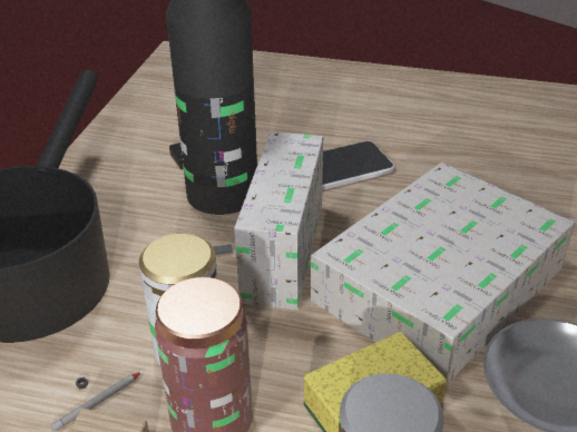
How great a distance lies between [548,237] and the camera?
0.766 m

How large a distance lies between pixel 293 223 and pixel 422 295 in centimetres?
13.9

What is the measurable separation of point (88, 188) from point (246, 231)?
0.604 ft

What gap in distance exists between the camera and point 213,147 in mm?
848

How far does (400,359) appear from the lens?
0.670 meters

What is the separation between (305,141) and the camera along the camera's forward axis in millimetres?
843

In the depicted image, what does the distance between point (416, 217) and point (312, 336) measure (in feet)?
0.546

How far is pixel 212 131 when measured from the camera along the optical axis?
0.835m

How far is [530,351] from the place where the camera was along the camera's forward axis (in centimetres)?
71.8

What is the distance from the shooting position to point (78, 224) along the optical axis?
2.781 feet

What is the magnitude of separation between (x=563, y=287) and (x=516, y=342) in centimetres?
11.8

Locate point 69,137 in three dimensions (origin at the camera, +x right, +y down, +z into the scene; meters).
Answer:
(-0.246, -0.088, 0.862)

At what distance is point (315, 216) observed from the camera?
2.813ft

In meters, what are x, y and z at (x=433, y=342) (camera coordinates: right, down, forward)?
(0.130, 0.113, 0.678)

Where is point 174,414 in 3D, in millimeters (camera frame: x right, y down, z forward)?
(-94, 163, 626)

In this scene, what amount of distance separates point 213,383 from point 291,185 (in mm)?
257

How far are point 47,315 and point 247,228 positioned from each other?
0.694 ft

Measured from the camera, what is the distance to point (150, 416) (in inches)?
26.50
